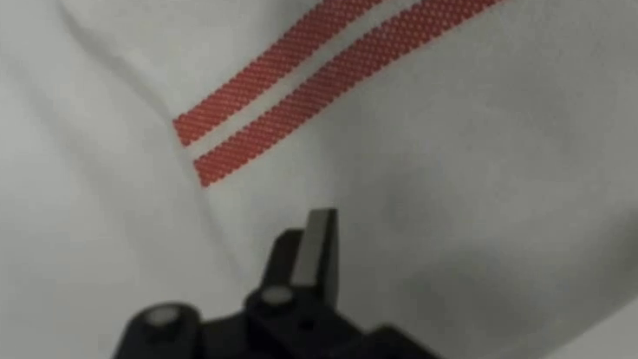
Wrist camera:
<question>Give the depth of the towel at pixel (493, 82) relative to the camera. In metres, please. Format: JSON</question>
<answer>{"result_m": 0.178}</answer>
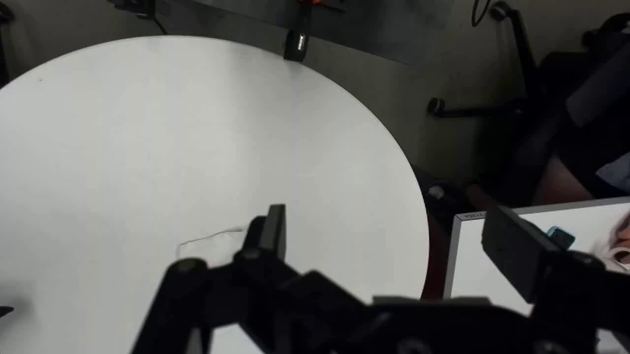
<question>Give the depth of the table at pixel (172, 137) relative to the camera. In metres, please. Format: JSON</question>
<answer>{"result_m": 0.579}</answer>
